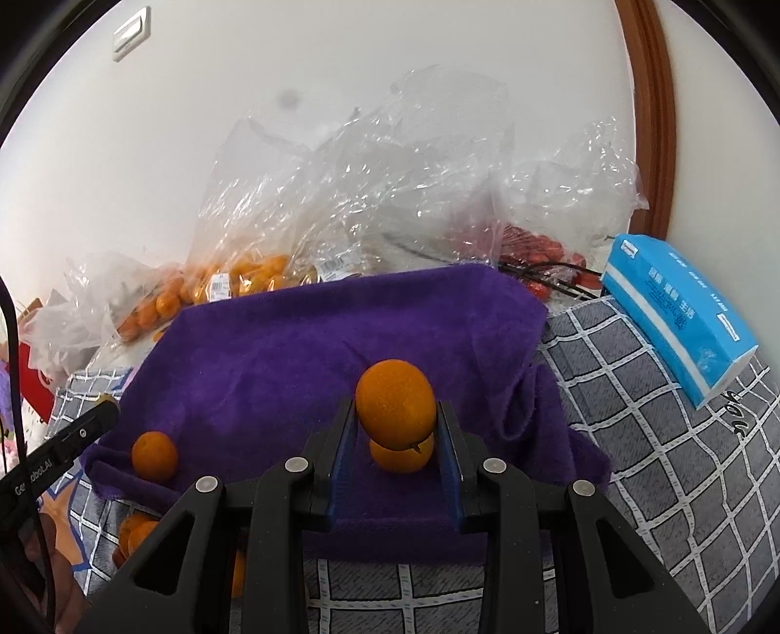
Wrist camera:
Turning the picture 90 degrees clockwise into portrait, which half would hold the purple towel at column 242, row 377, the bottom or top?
top
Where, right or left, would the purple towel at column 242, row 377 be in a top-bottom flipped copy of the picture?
left
